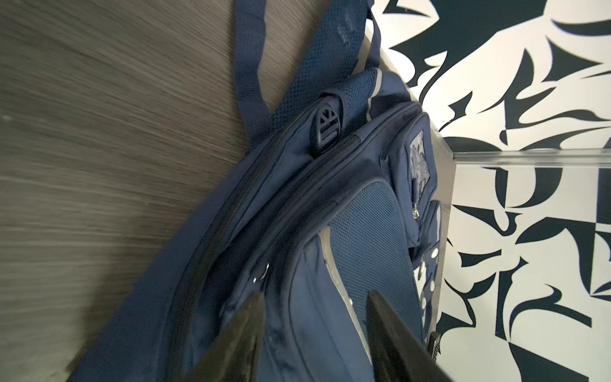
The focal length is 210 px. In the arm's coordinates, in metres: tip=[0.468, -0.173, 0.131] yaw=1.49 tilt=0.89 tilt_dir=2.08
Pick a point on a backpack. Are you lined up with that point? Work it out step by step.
Backpack: pixel (289, 206)
Spot straight below the gripper: (287, 292)
Offset right in the image ≈ 0.019 m
Offset up in the image ≈ 0.038 m
Image right, in the arm's axes = (cos(yaw), sin(yaw)) = (cos(1.49), sin(1.49)) = (0.081, 0.997)
Image up, in the arm's axes = (-sin(yaw), cos(yaw)) = (-0.997, 0.081)
Move = offset right · image right + offset up · image up = 0.019 · (0.081, 0.997) + 0.038 · (-0.997, 0.081) = (-0.036, 0.022) m
New position = tip + move = (0.468, -0.173) + (-0.036, 0.022) = (0.432, -0.151) m
Distance to move = √((-0.036)² + 0.022²) = 0.042 m
Lined up (within 0.02 m)? 0.042 ≥ 0.02, so no
